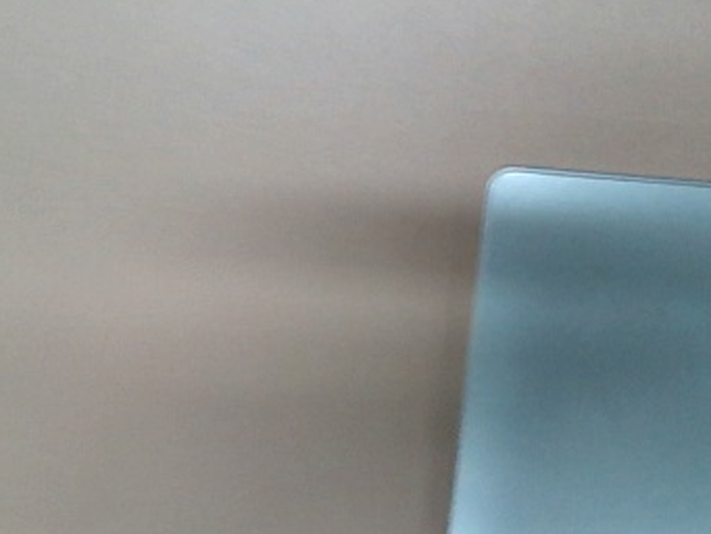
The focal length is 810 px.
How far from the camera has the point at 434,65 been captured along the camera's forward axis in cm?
35.0

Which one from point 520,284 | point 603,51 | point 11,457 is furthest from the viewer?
point 11,457

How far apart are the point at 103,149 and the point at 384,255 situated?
13.4 cm

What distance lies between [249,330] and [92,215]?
88 mm

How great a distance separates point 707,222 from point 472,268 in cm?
10.5

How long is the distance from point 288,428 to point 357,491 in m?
0.049

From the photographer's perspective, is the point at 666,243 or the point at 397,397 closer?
the point at 666,243

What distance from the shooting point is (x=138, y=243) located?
0.376 metres

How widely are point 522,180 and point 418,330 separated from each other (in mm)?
84

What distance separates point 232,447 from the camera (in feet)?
1.318

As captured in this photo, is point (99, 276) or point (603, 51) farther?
point (99, 276)

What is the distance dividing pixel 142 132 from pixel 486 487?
23.4 cm

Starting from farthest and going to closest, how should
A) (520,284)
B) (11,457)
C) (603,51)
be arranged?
(11,457) → (520,284) → (603,51)

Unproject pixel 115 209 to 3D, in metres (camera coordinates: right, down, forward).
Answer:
(-0.109, -0.025, 0.372)

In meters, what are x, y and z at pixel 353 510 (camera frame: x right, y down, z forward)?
(-0.001, 0.126, 0.408)

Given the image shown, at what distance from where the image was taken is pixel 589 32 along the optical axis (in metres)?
0.344

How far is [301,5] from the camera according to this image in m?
0.346

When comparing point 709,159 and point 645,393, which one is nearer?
point 709,159

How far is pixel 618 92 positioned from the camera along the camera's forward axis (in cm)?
34.9

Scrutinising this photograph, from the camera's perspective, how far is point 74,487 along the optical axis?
16.19 inches

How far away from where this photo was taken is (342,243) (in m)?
0.372

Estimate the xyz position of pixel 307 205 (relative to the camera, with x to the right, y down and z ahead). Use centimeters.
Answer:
(-2.1, -2.7, 36.8)

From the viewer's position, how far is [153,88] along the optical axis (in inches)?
14.08
